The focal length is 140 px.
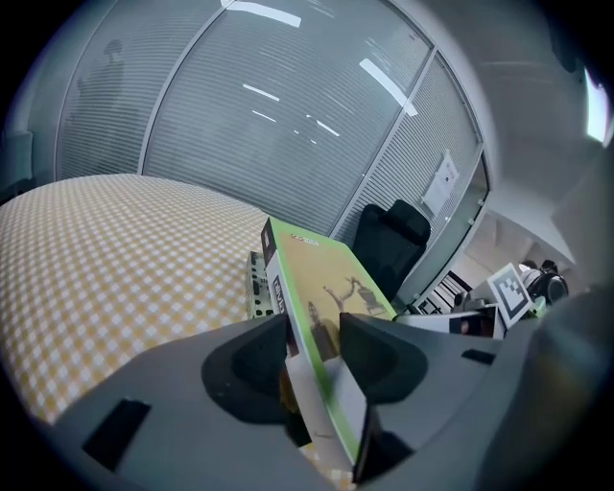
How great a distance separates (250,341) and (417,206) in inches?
48.91

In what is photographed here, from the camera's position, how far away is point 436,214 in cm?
100.3

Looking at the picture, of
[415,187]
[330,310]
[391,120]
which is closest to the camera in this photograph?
[330,310]

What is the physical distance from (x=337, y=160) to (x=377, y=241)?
0.492 meters

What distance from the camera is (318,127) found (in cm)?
55.3

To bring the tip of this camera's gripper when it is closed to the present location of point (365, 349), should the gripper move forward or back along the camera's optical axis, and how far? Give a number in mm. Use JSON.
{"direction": "back", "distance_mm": 40}

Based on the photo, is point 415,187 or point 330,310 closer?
point 330,310

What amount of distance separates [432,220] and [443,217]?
0.633 ft

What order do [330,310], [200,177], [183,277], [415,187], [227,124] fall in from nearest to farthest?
[330,310], [183,277], [227,124], [200,177], [415,187]

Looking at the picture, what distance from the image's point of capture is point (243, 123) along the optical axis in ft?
1.553

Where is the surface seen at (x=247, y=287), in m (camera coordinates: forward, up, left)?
(0.194, -0.060, 0.087)

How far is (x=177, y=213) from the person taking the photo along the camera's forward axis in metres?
0.267

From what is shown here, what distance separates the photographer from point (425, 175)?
31.53 inches

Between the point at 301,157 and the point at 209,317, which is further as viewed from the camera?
the point at 301,157

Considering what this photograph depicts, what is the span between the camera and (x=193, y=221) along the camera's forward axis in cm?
27.9

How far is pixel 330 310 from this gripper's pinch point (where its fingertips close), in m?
0.011

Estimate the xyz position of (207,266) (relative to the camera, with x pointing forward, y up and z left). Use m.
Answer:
(0.205, -0.034, 0.163)

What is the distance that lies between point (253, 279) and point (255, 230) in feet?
0.777

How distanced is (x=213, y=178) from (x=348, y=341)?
750mm

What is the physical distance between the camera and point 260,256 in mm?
237

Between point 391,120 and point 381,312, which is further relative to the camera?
point 391,120

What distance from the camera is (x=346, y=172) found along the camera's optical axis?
27.26 inches

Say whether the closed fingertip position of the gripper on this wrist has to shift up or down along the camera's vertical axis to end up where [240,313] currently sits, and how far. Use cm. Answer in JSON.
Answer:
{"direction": "down", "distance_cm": 3.5}

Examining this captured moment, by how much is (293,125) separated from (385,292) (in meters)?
1.064

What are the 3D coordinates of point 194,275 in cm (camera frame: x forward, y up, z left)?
(17.6, -4.4, 16.6)

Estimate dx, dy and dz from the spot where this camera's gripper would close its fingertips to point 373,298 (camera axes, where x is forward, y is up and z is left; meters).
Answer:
(0.039, -0.007, -0.064)

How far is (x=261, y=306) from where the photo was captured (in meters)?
0.155
